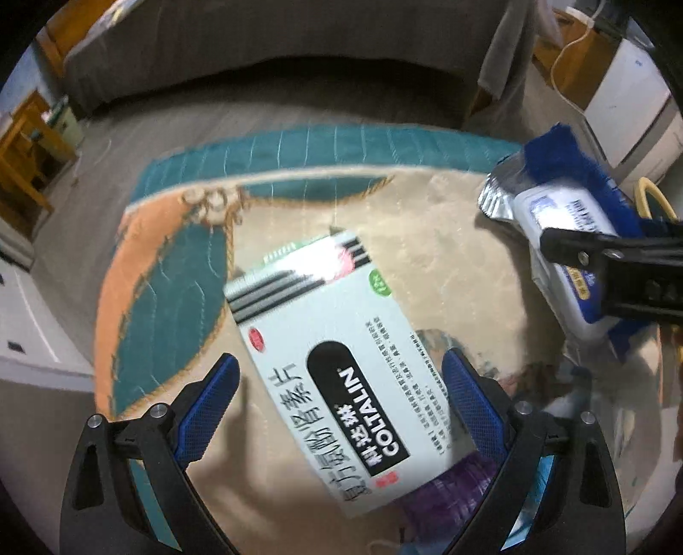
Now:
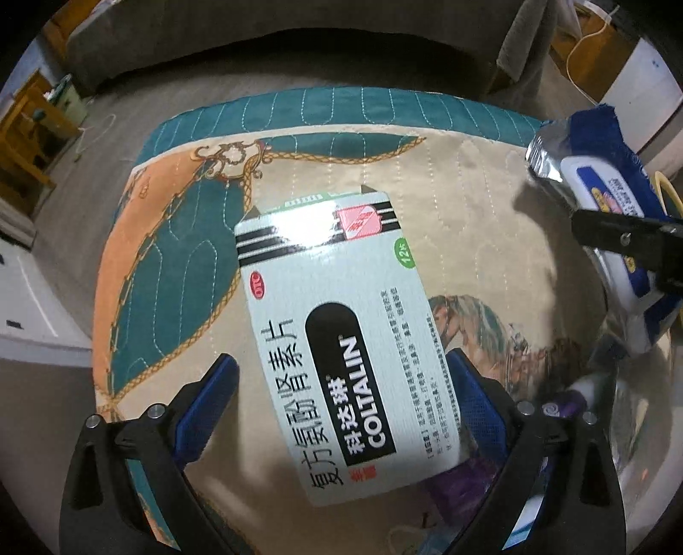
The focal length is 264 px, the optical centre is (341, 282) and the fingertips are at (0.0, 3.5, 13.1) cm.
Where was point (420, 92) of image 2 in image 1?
[393, 127]
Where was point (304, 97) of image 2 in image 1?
[281, 140]
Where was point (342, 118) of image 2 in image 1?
[315, 161]
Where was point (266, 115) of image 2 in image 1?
[246, 160]
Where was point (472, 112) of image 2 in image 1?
[443, 144]
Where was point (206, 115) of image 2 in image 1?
[192, 158]
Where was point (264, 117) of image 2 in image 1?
[244, 162]
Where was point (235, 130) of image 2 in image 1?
[218, 175]
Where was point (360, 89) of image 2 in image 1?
[334, 129]
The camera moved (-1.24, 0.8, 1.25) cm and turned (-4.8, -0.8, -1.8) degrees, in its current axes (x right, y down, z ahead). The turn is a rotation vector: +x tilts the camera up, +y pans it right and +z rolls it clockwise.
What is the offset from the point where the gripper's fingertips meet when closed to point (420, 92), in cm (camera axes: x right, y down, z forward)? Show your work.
Same point in image 1: (393, 127)
Lens distortion: too large to triangulate
Depth by eye ≈ 14.5 cm
Right of the camera ≈ 5.5 cm
Down from the camera ≈ -13.4 cm
From the fingertips = (right, down, depth) - fingertips = (5.5, -13.4, 14.5) - (0.0, 3.5, 13.1) = (5.5, -16.9, 1.4) cm
Would the fingertips close on that exact spot? no
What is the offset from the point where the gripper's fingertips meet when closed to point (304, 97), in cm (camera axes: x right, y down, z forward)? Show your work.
Same point in image 1: (281, 140)
Lens distortion: too large to triangulate
Depth by eye ≈ 14.0 cm
Right of the camera ≈ -2.4 cm
Down from the camera ≈ -12.0 cm
From the fingertips = (right, down, depth) - fingertips = (-2.4, -12.0, 14.0) - (0.0, 3.5, 13.1) = (-2.4, -15.5, 0.9) cm
Would the fingertips close on that exact spot? no
